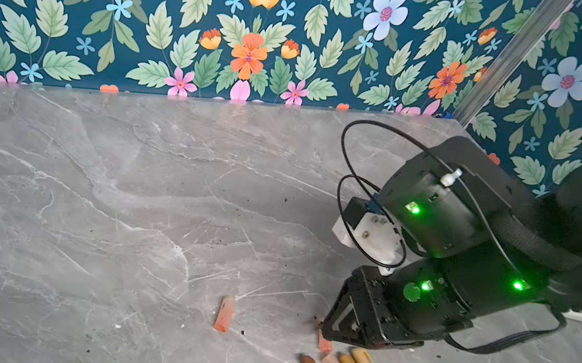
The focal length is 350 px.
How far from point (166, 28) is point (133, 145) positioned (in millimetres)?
196

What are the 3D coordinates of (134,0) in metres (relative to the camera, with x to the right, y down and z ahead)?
(-0.243, -0.260, 0.521)

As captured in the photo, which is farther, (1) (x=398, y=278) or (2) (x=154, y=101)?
(2) (x=154, y=101)

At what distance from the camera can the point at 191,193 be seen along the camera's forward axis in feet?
1.604

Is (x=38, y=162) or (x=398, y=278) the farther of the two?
(x=38, y=162)

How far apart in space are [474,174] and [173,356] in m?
0.309

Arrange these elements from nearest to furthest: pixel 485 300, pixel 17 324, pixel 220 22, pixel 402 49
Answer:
pixel 485 300, pixel 17 324, pixel 220 22, pixel 402 49

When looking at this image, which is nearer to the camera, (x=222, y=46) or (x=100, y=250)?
(x=100, y=250)

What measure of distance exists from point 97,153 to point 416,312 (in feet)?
1.475

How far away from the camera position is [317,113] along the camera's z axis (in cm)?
74.7

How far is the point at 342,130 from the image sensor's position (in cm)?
73.3

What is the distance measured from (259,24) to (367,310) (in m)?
0.495

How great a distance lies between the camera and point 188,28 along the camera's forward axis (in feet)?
1.902

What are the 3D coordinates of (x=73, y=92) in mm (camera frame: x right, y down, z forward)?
(-366, -141, 542)

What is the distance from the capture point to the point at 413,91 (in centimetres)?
87.7

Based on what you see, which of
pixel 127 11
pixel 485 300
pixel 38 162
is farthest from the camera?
pixel 127 11

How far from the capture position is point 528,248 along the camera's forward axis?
0.781 ft

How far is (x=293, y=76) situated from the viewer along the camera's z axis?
28.43 inches

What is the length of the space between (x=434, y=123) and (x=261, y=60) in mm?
454

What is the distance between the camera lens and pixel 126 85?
1.961 feet

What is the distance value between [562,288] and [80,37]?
63.7 cm

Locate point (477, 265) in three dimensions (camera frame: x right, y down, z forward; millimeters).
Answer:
(130, 58, 269)

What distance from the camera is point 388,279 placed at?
0.330 meters
